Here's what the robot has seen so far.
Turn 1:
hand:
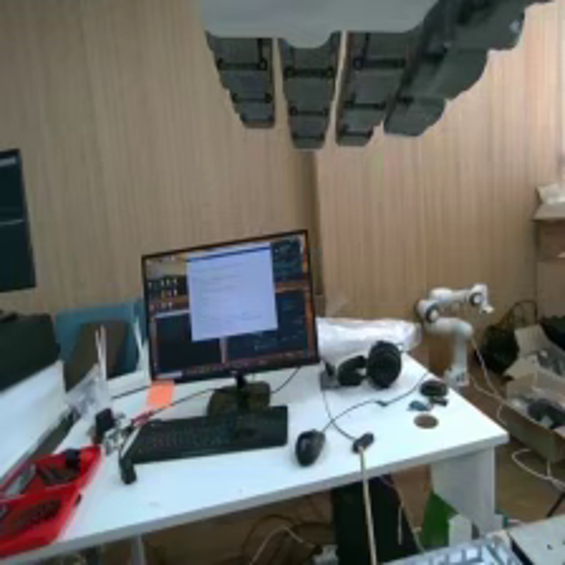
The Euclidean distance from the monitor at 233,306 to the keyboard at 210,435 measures 29.7 cm.
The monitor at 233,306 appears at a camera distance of 107.9 cm.
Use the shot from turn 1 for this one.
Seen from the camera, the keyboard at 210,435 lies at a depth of 92.9 cm.
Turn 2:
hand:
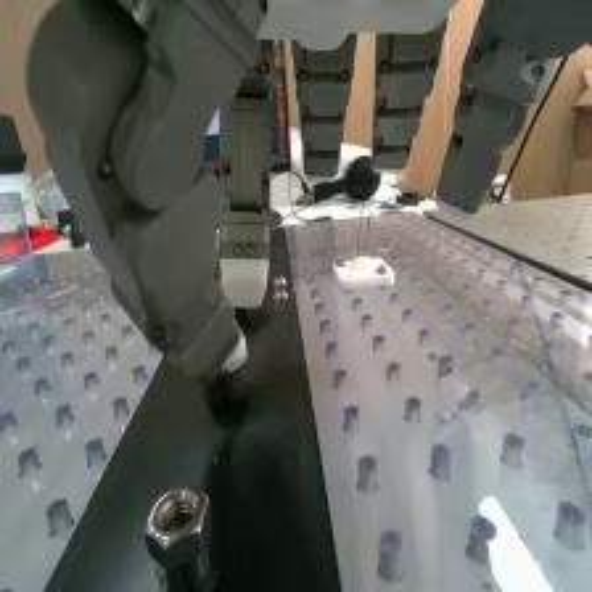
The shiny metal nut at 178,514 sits 8.3 cm from the camera.
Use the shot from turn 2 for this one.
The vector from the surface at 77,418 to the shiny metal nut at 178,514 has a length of 9.7 cm.
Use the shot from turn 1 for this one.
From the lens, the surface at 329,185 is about 256.5 cm away.
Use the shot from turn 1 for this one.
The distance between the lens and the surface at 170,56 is 255.6 cm.
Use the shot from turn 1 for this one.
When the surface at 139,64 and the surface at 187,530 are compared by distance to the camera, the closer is the surface at 187,530.
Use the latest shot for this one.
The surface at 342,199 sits 109.4 cm from the camera.
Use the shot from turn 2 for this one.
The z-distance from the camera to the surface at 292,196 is 121.1 cm.
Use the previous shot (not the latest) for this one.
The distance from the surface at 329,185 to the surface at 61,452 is 208.4 cm.
